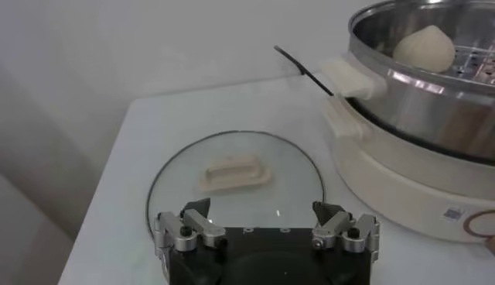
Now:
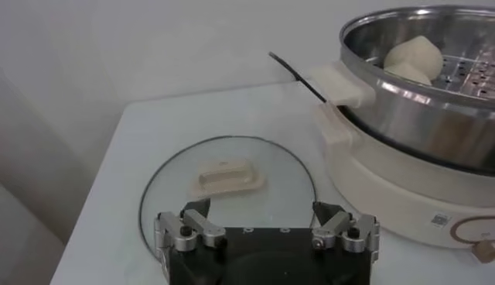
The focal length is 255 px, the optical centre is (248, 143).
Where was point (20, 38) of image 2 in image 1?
[26, 35]
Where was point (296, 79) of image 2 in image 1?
[302, 73]
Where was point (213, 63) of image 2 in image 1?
[218, 58]
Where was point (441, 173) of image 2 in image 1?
[454, 165]
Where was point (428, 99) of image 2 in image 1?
[442, 88]
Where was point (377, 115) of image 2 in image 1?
[388, 106]
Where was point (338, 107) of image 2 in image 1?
[347, 99]
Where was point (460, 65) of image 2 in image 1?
[473, 55]
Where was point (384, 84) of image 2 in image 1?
[395, 74]
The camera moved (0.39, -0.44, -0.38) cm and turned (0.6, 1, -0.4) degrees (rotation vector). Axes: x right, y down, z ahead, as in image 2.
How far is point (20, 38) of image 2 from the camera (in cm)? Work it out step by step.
In image 1: (26, 35)
Lens distortion: small
Without the rotation = (26, 35) rotated by (-0.6, -1, 0.4) degrees = (20, 35)
Disparity in y = 35 - 38 = -3 px, too small to triangulate
Depth ~ 50.6 cm
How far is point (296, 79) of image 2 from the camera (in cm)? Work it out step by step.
In image 1: (302, 73)
Lens distortion: small
Without the rotation = (302, 73) rotated by (-0.6, -1, 0.4) degrees = (298, 76)
Disparity in y = 76 - 79 = -3 px, too small to triangulate
Depth ~ 67.8 cm
